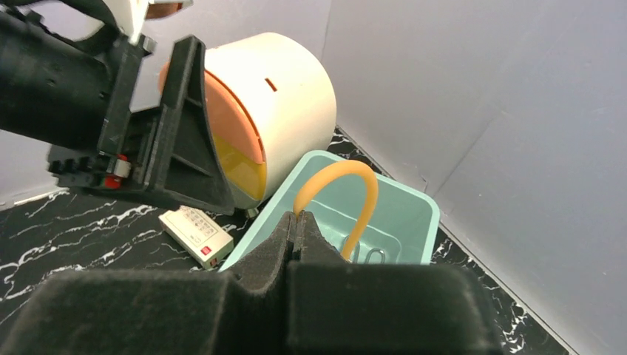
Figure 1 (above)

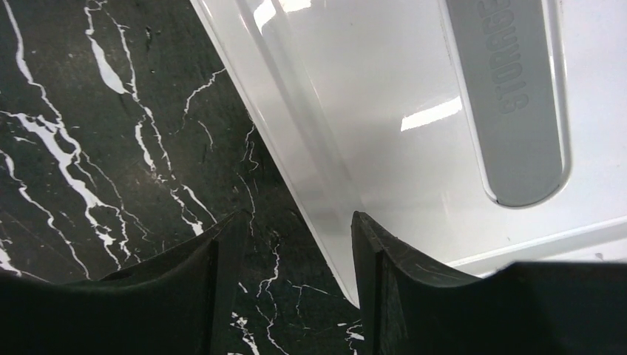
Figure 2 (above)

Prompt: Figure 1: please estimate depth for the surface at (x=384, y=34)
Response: 60.6 cm

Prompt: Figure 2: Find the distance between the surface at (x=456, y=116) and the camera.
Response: 14.6 cm

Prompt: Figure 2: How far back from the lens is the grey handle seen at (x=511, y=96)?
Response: 14.0 cm

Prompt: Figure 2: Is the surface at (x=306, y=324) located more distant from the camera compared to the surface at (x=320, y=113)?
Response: yes

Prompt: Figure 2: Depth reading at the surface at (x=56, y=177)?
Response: 18.9 cm

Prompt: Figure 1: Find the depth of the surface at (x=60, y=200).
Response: 53.0 cm

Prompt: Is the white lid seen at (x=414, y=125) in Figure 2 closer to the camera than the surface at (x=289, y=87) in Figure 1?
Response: yes

